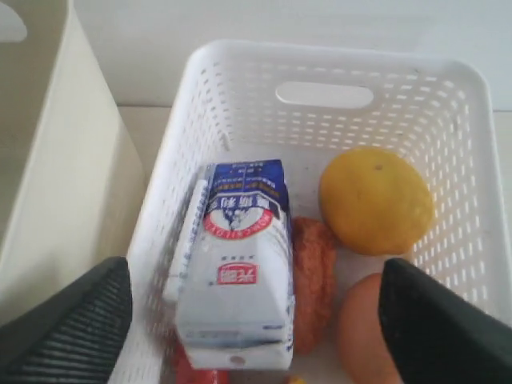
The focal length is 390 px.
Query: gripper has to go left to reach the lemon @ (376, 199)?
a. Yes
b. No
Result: b
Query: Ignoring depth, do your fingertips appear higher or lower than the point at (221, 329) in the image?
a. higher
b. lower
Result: a
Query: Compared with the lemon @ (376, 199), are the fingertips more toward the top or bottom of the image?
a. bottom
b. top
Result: a
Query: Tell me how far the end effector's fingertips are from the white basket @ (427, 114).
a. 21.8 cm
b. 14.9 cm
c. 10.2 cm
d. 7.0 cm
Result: b
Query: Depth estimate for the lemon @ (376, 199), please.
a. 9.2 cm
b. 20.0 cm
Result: b
